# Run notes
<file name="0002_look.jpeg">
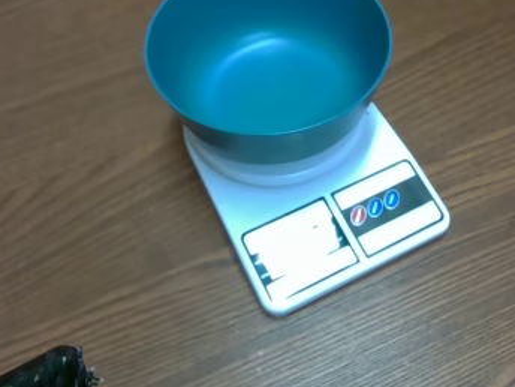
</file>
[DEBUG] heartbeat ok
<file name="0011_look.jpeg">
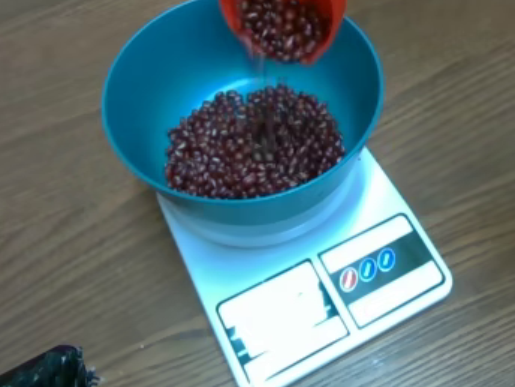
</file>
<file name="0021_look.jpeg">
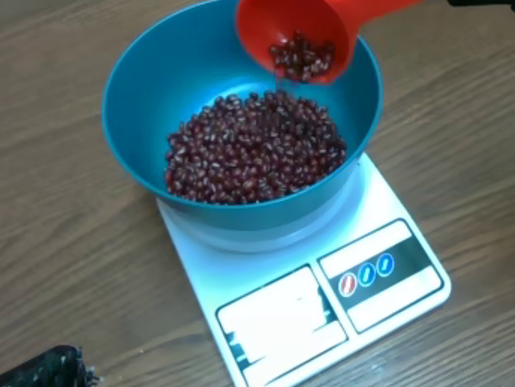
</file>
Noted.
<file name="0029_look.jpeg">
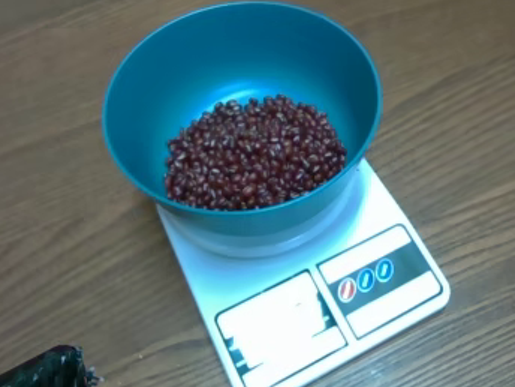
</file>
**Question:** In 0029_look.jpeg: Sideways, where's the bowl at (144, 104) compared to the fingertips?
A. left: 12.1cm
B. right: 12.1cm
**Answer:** A

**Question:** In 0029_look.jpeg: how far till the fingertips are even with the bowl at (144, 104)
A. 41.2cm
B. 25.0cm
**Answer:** B

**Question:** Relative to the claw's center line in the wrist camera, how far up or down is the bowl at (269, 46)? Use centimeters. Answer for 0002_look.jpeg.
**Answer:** up: 1.2cm

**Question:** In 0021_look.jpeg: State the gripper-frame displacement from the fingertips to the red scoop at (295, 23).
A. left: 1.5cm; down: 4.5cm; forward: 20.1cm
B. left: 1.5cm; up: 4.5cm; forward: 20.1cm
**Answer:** B

